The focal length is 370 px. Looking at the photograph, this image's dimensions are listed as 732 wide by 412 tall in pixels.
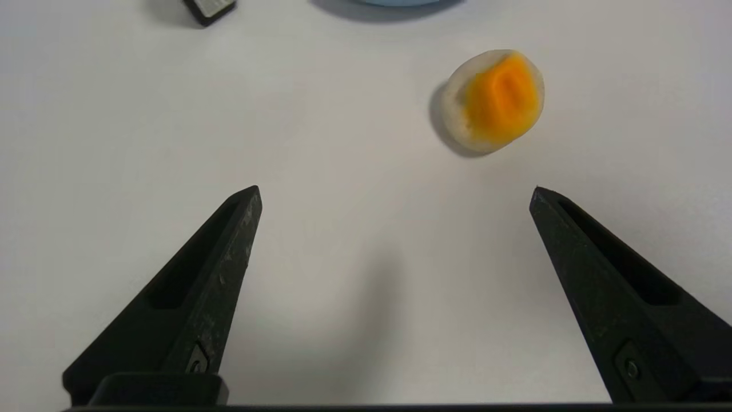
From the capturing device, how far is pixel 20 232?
28.4 cm

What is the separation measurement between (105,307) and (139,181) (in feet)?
0.312

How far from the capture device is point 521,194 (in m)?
0.235

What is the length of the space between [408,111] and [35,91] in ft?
1.125

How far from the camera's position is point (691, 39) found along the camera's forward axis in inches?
10.01

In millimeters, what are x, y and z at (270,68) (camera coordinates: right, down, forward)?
(-78, -115, 302)

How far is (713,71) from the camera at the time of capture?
9.59 inches

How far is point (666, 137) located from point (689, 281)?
3.62 inches

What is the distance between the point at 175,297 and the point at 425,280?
0.554 feet

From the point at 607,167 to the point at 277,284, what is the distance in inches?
8.84

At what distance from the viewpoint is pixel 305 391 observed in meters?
0.215

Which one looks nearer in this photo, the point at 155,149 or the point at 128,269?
the point at 128,269

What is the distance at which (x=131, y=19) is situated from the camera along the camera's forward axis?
13.77 inches

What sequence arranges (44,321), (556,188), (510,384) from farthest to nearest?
(44,321) > (556,188) > (510,384)

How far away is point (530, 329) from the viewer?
20.8 cm

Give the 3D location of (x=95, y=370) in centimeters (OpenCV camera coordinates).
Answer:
(-4.5, 2.7, 6.1)

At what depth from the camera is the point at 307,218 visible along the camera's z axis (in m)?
0.252

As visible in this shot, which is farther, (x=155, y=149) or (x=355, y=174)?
(x=155, y=149)

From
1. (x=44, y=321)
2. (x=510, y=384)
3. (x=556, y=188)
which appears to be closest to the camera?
(x=510, y=384)

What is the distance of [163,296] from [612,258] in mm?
106

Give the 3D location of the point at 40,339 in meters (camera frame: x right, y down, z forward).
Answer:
(-0.223, 0.090, 0.251)

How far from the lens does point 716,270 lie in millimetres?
204

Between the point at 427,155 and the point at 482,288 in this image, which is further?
the point at 427,155
